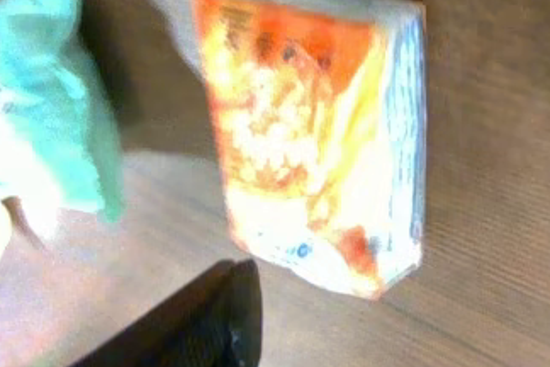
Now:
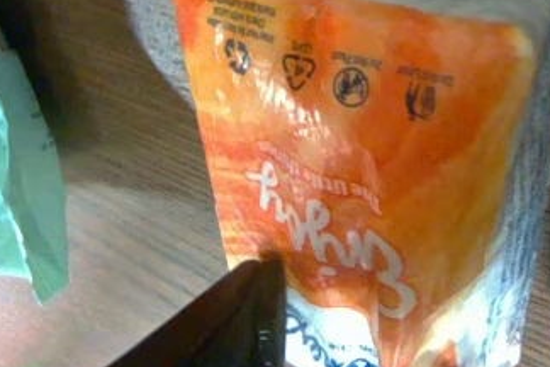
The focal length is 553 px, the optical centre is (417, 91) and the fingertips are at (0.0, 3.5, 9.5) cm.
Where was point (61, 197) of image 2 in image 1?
[120, 155]
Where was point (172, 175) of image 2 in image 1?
[195, 140]
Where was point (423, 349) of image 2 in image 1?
[337, 223]
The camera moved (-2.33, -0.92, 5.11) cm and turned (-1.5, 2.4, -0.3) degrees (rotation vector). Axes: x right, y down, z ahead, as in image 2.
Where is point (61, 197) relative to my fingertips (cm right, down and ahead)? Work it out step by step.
Same point in image 1: (120, 155)
Lens distortion: small
With the camera's turn undone = (120, 155) rotated by (1.5, -2.4, 0.3) degrees = (90, 140)
Shift in y = 140 - 197 = -57 px
Pixels from centre = 140 - 91 = 49 px
Depth = (focal length · move down - pixels from centre · move ahead) / shift = (553 · (-0.92) - 49 · 5.11) / (-57) = (-508.76 - 250.39) / (-57) = -759.15 / (-57) = 13.3 cm
Right of the camera = (x - centre x) · depth / focal length = (61 - 417) · 13.3 / 553 = -8.6 cm
Down from the camera = (y - centre y) · depth / focal length = (197 - 91) · 13.3 / 553 = 2.5 cm
From the fingertips = (right, down, depth) - fingertips = (-8.6, 2.5, 13.3) - (0.0, 3.5, 9.5) = (-8.6, -1.0, 3.8) cm
Is that point where the fingertips would close? no
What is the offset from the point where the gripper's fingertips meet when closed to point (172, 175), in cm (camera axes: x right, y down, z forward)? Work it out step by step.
Same point in image 1: (195, 140)
Lens distortion: small
With the camera's turn undone = (195, 140) rotated by (1.5, -2.4, 0.3) degrees = (168, 125)
Shift in y = 125 - 175 = -50 px
Pixels from centre = 125 - 91 = 34 px
Depth = (focal length · move down - pixels from centre · move ahead) / shift = (553 · (-0.92) - 34 · 5.11) / (-50) = (-508.76 - 173.74) / (-50) = -682.5 / (-50) = 13.7 cm
Right of the camera = (x - centre x) · depth / focal length = (172 - 417) · 13.7 / 553 = -6.1 cm
Down from the camera = (y - centre y) · depth / focal length = (175 - 91) · 13.7 / 553 = 2.1 cm
From the fingertips = (right, down, depth) - fingertips = (-6.1, 2.1, 13.7) - (0.0, 3.5, 9.5) = (-6.1, -1.4, 4.2) cm
Is that point where the fingertips would close? no
